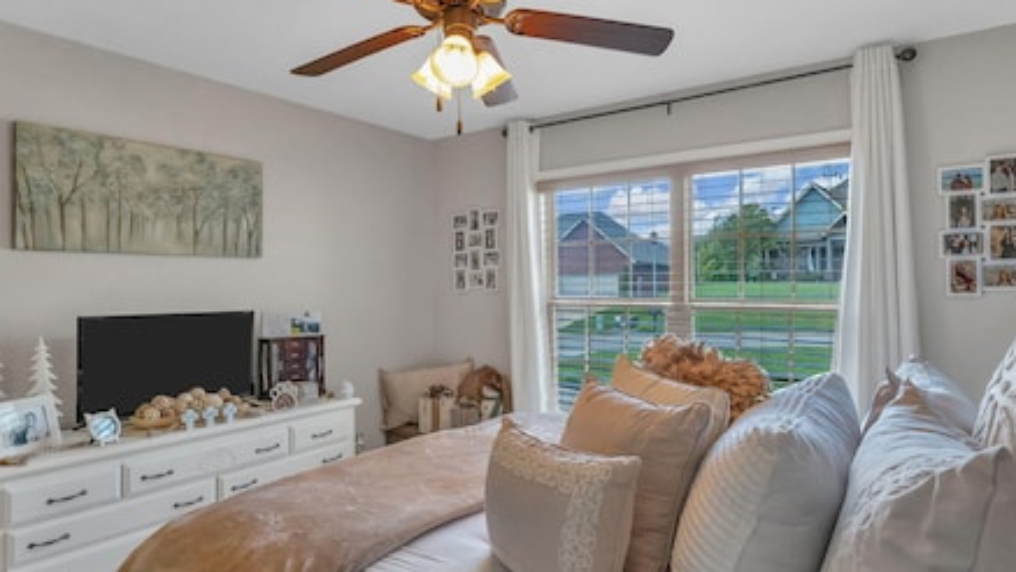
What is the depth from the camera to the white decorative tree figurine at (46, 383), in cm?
242.8
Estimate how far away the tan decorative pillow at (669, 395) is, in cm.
175.2
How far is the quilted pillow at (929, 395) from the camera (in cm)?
147.9
